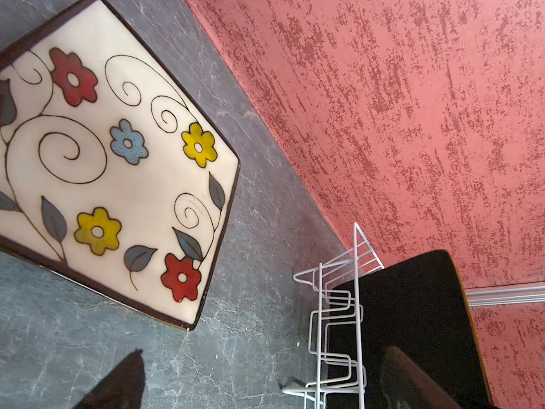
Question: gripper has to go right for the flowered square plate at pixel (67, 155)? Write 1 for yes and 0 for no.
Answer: 0

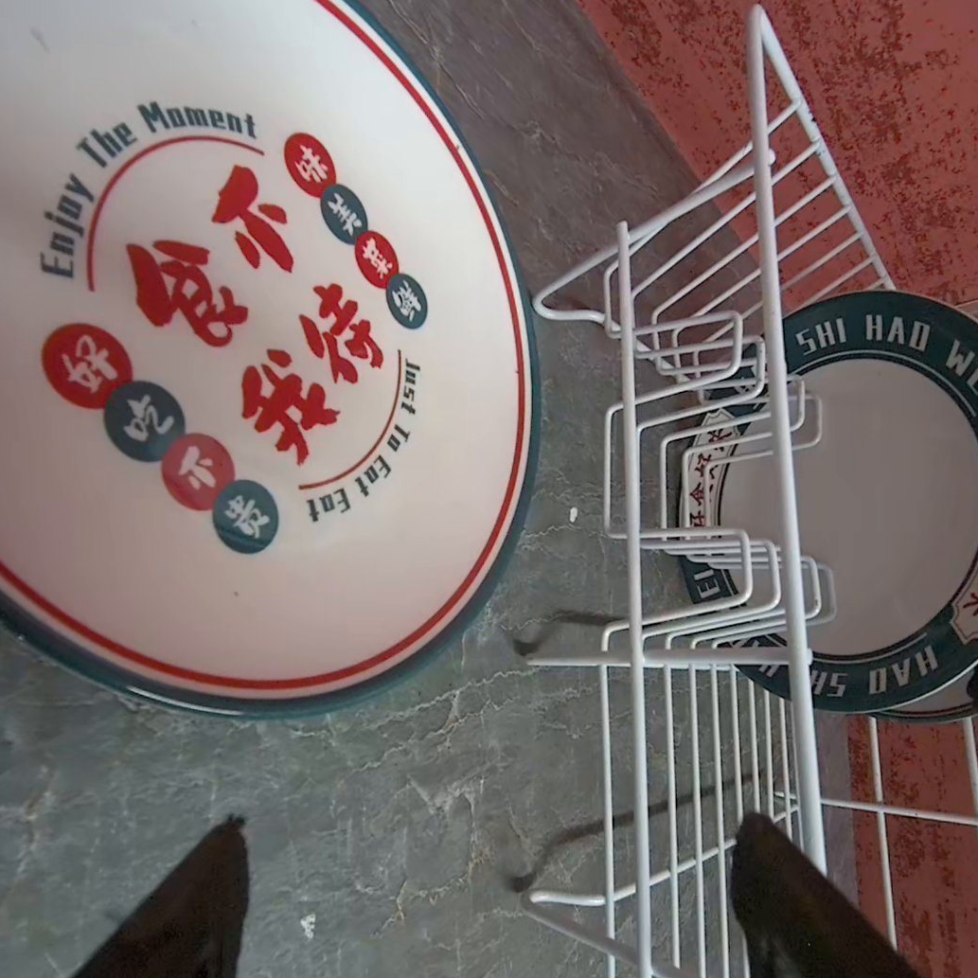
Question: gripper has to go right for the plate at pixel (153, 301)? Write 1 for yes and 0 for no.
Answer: 0

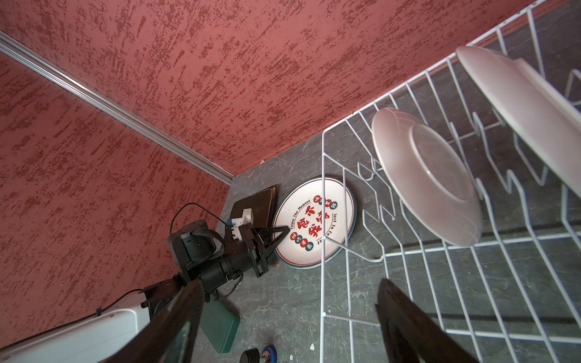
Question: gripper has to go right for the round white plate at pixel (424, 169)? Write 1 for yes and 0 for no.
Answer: 1

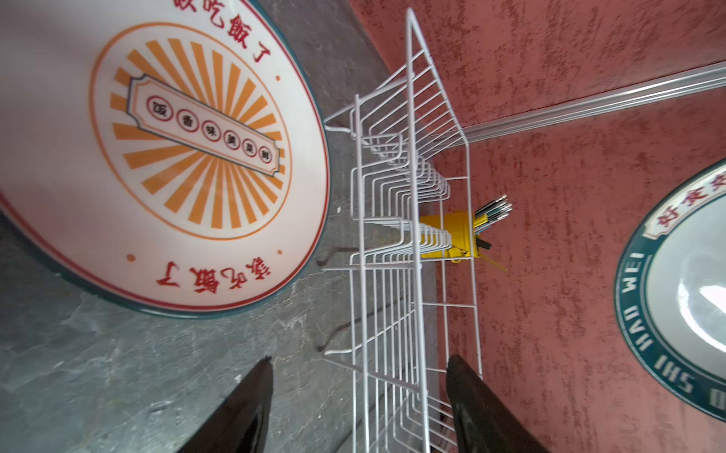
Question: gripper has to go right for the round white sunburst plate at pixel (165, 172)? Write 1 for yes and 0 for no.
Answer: 0

